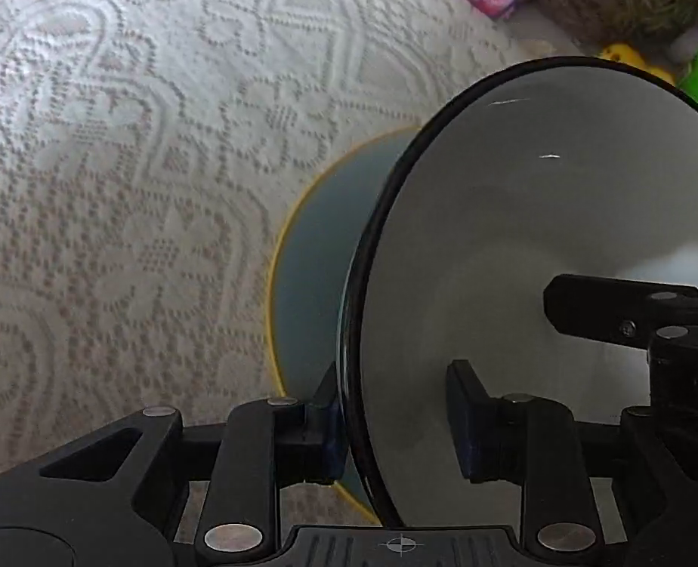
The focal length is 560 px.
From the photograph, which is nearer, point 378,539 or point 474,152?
point 378,539

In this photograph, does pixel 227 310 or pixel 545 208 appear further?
pixel 227 310

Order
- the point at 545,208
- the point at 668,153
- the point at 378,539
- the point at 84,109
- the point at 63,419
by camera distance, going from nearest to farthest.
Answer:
the point at 378,539, the point at 668,153, the point at 545,208, the point at 63,419, the point at 84,109

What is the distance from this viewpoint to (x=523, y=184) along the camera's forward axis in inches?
6.26

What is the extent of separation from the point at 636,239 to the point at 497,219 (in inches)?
1.87

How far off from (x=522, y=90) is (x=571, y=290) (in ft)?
0.206

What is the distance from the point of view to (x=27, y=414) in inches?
7.68

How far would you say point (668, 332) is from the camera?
0.107 m

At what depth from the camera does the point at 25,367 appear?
202 millimetres

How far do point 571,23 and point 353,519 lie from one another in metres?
0.341

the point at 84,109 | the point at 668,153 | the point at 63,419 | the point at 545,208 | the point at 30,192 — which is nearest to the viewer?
the point at 668,153

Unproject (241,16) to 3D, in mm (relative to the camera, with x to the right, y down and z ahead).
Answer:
(-65, -153, 298)

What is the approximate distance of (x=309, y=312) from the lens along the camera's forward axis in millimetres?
169

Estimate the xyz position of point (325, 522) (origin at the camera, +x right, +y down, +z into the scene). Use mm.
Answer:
(-10, 92, 205)

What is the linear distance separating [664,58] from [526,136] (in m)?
0.303

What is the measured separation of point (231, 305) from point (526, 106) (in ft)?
0.478

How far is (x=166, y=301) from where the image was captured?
227mm

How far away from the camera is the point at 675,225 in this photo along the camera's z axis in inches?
5.99

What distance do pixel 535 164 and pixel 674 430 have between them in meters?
0.096

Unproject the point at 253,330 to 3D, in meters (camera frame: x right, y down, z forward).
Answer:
(-0.039, 0.019, 0.230)

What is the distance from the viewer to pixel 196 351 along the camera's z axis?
22.2 cm

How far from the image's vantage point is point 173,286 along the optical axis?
0.755 ft

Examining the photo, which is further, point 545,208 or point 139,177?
point 139,177
